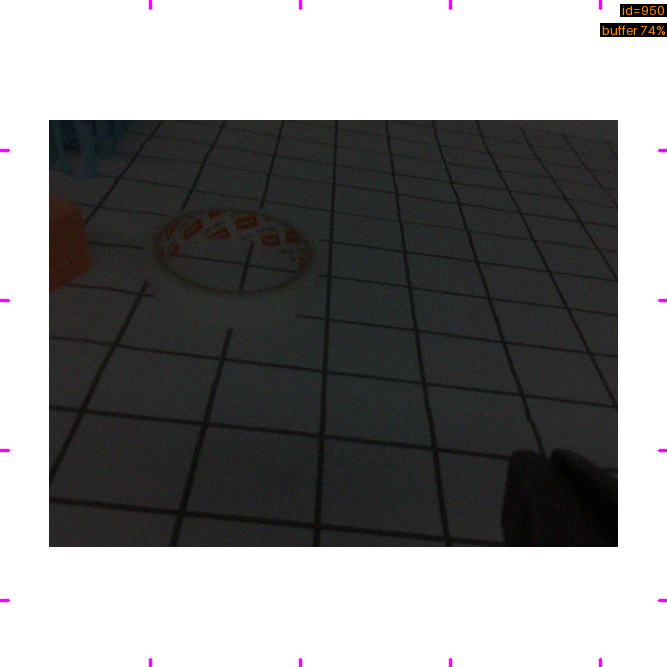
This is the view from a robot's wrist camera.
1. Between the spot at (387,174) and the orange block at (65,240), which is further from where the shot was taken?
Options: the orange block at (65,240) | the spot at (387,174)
the spot at (387,174)
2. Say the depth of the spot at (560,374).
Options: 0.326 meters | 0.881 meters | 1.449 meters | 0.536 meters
0.326 meters
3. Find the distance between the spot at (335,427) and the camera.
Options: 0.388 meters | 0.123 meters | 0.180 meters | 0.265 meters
0.265 meters
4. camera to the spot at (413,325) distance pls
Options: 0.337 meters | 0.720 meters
0.337 meters
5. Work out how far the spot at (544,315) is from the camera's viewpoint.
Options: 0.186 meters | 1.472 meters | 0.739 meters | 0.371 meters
0.371 meters
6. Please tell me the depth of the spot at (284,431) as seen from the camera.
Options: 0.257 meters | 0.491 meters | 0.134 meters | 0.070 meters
0.257 meters
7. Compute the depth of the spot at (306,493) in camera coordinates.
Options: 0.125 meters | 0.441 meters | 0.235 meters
0.235 meters
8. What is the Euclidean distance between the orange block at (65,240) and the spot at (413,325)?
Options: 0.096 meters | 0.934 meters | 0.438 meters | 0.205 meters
0.205 meters
